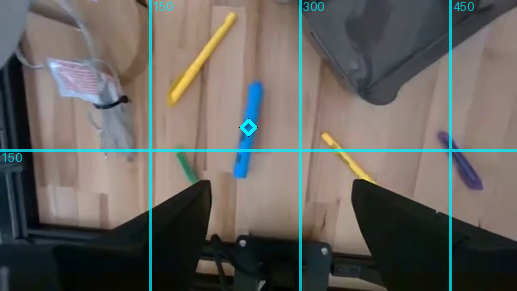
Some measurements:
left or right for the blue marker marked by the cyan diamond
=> The blue marker marked by the cyan diamond? left.
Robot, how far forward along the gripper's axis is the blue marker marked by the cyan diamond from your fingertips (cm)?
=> About 21.5 centimeters along the axis.
